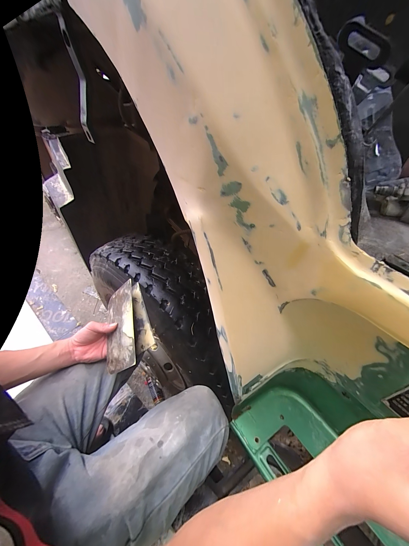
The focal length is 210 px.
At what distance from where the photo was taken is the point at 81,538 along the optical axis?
1.018ft

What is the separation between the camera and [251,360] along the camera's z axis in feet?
1.14

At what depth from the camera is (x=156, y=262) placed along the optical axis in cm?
77.2

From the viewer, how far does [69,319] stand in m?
0.89

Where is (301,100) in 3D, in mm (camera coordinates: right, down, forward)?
(84, -150, 183)

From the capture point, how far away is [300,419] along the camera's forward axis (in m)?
0.47

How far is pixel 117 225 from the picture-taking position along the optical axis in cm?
121.3

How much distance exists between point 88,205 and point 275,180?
115.1 cm

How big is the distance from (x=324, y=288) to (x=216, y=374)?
1.864ft

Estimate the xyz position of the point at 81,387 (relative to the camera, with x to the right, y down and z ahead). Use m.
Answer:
(-0.271, 0.253, 0.467)

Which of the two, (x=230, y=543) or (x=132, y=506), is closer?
(x=230, y=543)

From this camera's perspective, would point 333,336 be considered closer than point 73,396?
Yes

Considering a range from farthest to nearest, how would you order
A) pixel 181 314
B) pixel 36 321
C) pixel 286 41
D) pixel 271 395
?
pixel 36 321 > pixel 181 314 > pixel 271 395 > pixel 286 41

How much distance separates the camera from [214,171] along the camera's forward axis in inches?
8.25

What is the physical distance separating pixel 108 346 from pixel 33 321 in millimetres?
580

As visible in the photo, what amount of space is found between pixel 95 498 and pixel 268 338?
38.0cm

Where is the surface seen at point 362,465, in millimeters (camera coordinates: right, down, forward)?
(119, 145, 159)

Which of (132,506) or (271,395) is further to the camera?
(271,395)

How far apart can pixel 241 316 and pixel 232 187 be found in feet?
0.58

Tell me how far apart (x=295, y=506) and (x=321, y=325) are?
24.7 centimetres

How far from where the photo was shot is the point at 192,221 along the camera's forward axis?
25.6 cm

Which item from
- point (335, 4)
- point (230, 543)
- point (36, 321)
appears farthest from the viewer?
point (36, 321)

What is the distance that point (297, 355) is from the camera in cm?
40.7
